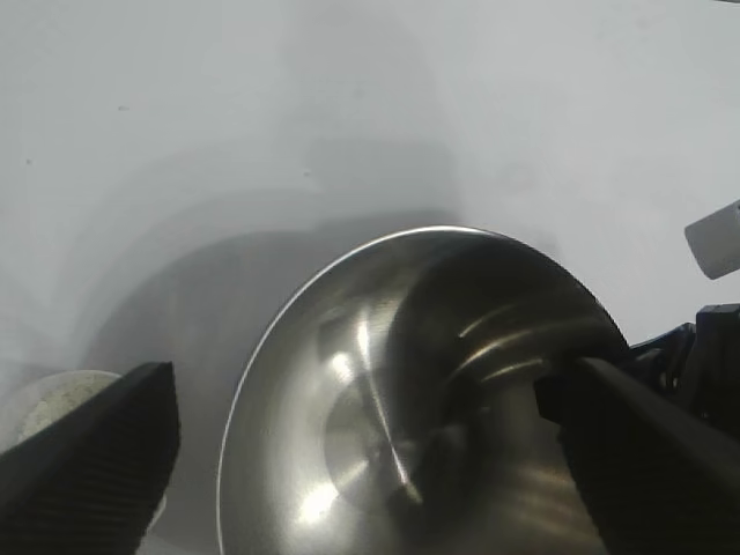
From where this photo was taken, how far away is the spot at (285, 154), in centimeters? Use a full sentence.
The spot at (285, 154) appears at a camera distance of 35.9 cm.

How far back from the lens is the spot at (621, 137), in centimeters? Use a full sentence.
The spot at (621, 137) has a depth from the camera of 45.2 cm.

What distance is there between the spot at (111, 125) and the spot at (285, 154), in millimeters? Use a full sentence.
As the crow flies, the spot at (111, 125) to the spot at (285, 154) is 95 mm.

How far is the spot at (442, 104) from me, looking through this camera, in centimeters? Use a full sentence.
From the lens, the spot at (442, 104) is about 40.5 cm away.

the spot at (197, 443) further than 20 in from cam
Nope.

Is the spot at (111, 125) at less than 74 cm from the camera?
Yep.

